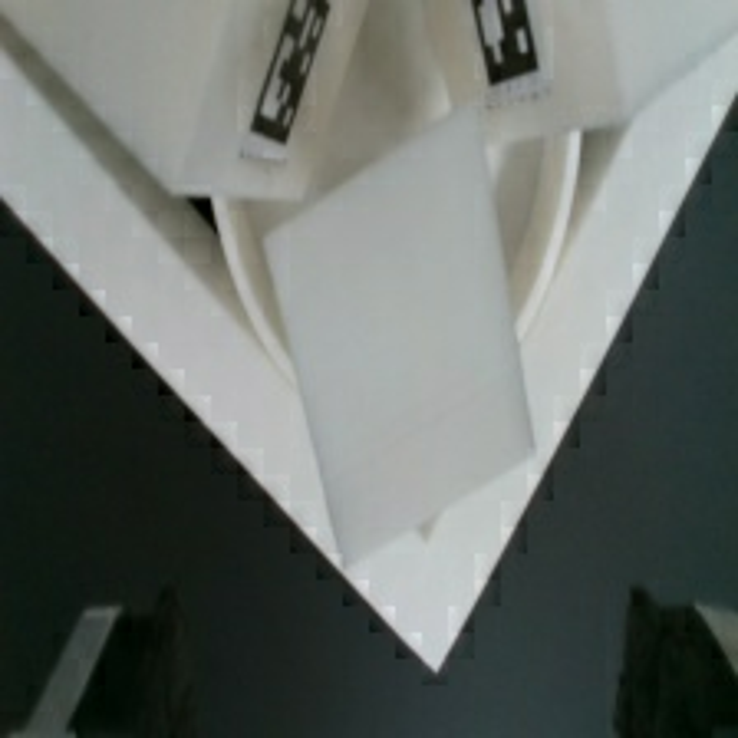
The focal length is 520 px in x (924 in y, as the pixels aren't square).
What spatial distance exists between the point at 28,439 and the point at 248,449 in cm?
9.0

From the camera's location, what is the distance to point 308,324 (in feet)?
0.28

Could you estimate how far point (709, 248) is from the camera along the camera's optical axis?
0.581 feet

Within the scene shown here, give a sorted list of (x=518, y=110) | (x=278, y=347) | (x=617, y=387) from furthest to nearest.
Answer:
(x=617, y=387) > (x=278, y=347) > (x=518, y=110)

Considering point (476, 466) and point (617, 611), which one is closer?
point (476, 466)

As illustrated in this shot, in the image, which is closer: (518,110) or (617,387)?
(518,110)

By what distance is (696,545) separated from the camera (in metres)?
0.20

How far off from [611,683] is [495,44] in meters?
0.16

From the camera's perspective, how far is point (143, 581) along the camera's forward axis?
0.19 meters

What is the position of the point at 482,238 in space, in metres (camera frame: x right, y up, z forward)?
(0.017, 0.011, 0.080)

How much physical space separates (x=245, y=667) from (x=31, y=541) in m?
0.08

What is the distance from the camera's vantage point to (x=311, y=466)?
15.4cm

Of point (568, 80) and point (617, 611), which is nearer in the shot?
point (568, 80)

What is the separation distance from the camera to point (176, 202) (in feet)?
0.52

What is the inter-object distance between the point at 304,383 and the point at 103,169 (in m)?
0.09

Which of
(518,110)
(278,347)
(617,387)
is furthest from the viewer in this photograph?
(617,387)

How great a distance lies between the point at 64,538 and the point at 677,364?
22.2 cm

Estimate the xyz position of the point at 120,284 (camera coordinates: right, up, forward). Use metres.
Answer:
(-0.070, 0.012, 0.143)

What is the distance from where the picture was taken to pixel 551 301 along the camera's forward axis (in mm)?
147

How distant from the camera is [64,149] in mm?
137

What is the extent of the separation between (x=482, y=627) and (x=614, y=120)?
0.14 meters

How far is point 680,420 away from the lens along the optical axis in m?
0.19

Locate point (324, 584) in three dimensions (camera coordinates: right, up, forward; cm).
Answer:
(-1.9, -4.7, 19.6)
